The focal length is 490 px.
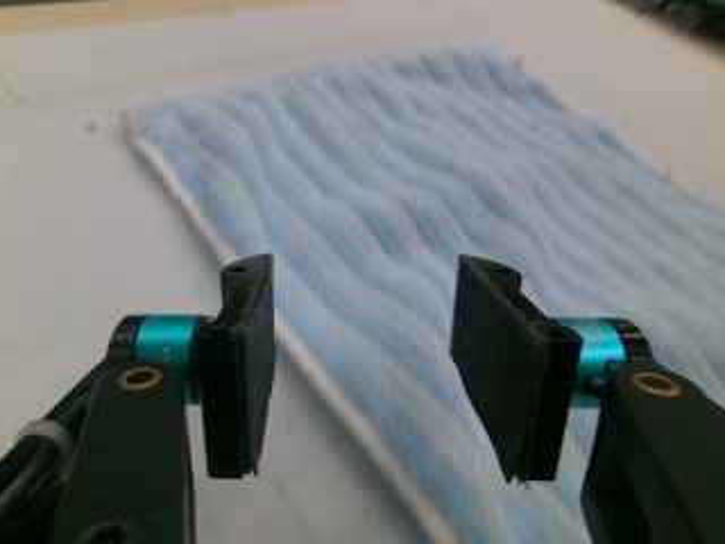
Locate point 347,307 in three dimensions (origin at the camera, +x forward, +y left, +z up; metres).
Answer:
(0.175, 0.006, -0.012)

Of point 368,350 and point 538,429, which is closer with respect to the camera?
point 538,429

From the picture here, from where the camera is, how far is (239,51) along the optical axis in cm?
28.5

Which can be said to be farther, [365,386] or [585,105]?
[585,105]

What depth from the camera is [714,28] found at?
9.316ft

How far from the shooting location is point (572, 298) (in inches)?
8.23

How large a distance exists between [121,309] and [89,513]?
0.385ft

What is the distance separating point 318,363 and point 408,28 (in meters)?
0.319

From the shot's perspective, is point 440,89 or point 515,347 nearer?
point 515,347

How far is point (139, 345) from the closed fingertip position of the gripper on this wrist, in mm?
52

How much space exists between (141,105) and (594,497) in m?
0.232

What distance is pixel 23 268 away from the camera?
14.9 cm

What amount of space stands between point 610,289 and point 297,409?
14.9 centimetres

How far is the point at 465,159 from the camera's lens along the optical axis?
10.46 inches

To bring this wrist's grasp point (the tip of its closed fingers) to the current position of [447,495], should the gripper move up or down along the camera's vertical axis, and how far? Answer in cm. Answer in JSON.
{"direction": "down", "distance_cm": 5.5}

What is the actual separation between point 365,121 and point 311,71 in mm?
55

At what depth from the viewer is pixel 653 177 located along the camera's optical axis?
12.16 inches

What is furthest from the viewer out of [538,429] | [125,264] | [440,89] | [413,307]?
[440,89]

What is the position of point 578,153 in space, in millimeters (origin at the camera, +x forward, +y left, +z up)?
(307, -129, 72)

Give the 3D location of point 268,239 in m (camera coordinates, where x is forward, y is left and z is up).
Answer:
(0.187, 0.037, 0.013)

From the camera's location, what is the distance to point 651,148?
0.340 meters

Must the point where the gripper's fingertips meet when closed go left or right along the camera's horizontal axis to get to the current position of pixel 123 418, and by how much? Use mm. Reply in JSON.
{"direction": "left", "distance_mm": 28}

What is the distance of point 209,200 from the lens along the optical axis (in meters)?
0.193

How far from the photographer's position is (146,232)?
0.173 m

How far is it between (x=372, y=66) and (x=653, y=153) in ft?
0.626

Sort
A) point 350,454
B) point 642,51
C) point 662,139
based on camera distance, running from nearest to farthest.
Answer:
point 350,454 < point 662,139 < point 642,51

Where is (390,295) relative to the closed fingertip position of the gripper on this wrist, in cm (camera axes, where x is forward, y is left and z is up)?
(7.1, -1.0, -0.2)
